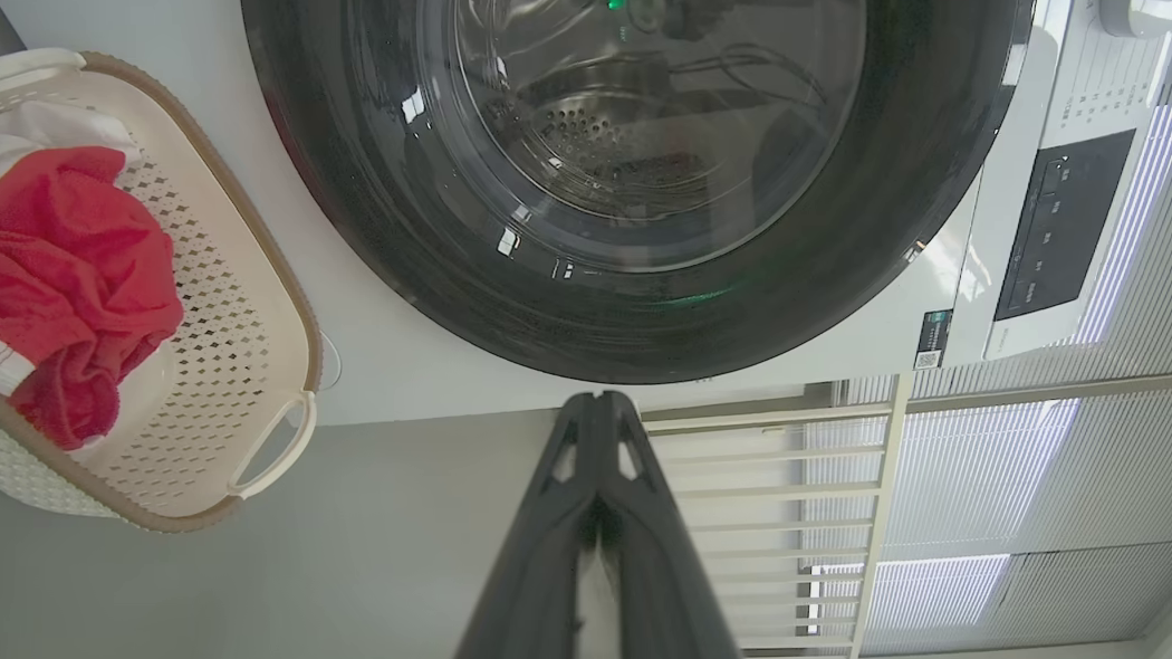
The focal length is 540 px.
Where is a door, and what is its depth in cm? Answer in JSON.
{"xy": [368, 235], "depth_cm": 39.3}
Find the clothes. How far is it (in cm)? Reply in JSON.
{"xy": [67, 259], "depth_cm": 29.3}
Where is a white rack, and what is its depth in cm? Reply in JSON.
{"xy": [770, 494], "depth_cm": 177.6}
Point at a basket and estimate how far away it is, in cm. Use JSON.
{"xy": [201, 201], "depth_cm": 41.1}
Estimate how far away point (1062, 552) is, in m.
2.059
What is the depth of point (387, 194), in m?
0.379
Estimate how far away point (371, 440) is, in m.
0.737
